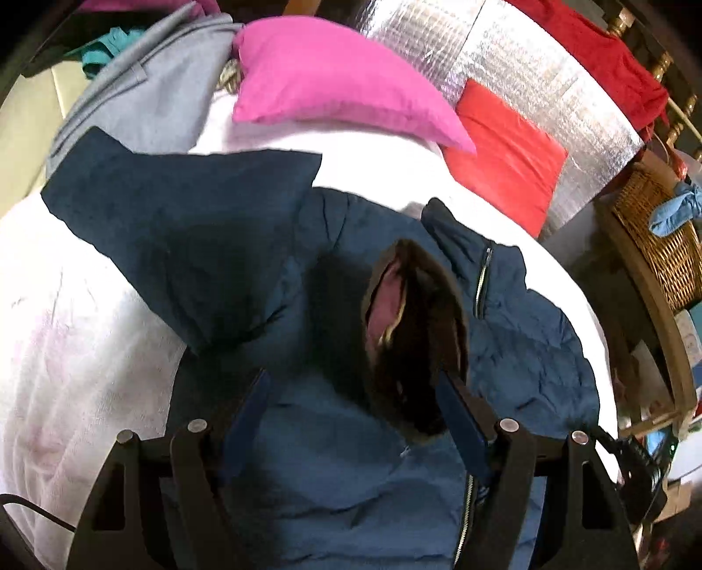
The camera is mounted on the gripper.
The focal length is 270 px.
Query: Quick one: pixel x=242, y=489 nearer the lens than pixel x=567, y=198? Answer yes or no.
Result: Yes.
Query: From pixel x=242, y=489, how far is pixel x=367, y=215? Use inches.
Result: I get 9.3 in.
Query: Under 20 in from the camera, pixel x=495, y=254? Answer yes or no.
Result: Yes.
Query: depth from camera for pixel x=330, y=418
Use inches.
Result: 5.8 in, roughly.
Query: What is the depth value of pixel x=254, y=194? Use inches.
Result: Roughly 6.0 in.
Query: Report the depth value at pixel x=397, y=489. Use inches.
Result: 5.4 in.
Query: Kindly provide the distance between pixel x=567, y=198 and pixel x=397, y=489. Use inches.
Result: Somewhere around 40.7 in.
